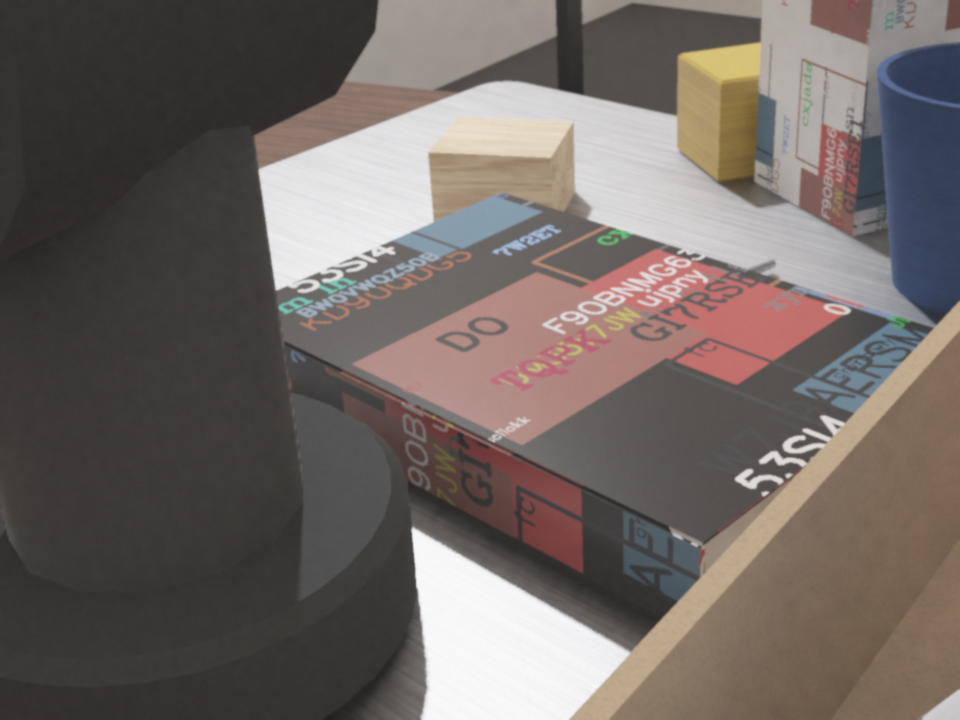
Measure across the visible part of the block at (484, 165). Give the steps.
Real span ~ 6.4 cm
Endpoints: (429, 170), (574, 159)
Span in the image = sqrt((574 - 429)**2 + (170 - 159)**2) = 145 px
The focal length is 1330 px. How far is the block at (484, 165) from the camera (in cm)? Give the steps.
Distance = focal length * real span / span in the image = 1330 * 6.4 / 145 = 58.7 cm
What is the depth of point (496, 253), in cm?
46.3
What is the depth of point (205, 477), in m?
0.289
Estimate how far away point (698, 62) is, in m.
0.584
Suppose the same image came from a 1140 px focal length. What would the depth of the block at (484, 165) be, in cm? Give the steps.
Distance = focal length * real span / span in the image = 1140 * 6.4 / 145 = 50.3 cm
